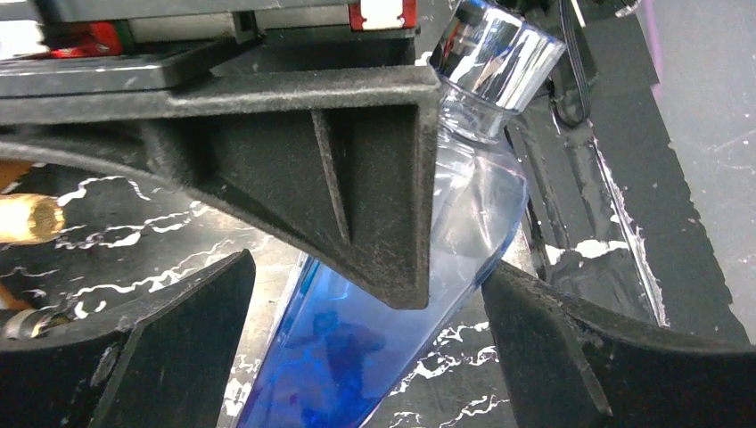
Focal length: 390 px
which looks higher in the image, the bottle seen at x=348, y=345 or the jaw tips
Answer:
the jaw tips
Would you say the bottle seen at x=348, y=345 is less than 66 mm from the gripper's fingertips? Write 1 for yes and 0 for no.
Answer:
1
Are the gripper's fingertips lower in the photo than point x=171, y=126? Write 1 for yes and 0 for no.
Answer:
1
